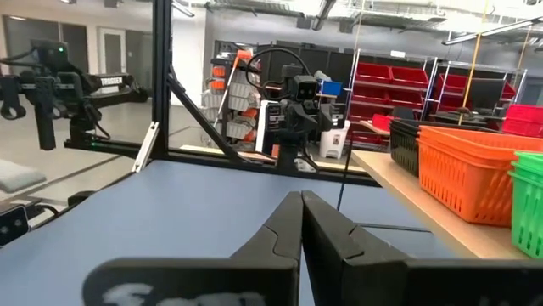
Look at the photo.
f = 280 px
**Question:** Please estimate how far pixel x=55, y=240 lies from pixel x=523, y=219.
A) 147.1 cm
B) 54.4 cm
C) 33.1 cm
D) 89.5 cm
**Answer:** B

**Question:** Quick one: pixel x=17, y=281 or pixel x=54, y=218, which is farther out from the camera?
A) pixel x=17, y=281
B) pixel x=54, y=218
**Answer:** B

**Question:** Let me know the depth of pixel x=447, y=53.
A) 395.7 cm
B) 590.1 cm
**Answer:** A

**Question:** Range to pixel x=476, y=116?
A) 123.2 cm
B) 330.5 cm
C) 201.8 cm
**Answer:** B

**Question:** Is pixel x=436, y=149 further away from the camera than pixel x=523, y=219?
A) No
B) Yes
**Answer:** B

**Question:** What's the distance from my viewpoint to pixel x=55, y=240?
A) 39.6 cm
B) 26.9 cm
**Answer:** A

